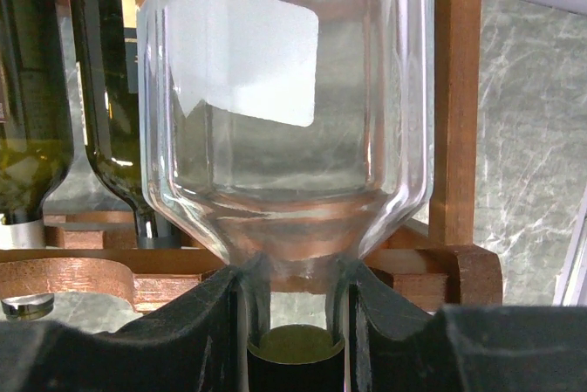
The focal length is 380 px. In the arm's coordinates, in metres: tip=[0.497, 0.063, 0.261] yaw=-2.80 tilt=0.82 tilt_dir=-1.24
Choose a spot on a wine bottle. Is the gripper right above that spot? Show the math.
Wine bottle: at (102, 19)
Going straight down, the gripper lands at: (301, 255)
Gap right in the image ≈ -0.106 m
Gap up in the image ≈ 0.115 m
Image right, in the arm's axes = (cos(yaw), sin(yaw)) = (cos(-2.80), sin(-2.80)) = (-0.942, -0.335)
Image up, in the arm's axes = (-sin(yaw), cos(yaw)) = (0.335, -0.942)
Move = gap right · image right + gap up · image up = -0.106 · (-0.942, -0.335) + 0.115 · (0.335, -0.942) = (0.138, -0.073) m
New position = tip + move = (0.497, 0.063) + (0.138, -0.073) = (0.635, -0.010) m
Length of the move = √(0.138² + (-0.073)²) = 0.156 m
Lined up (within 0.02 m)? 0.156 ≥ 0.02, so no
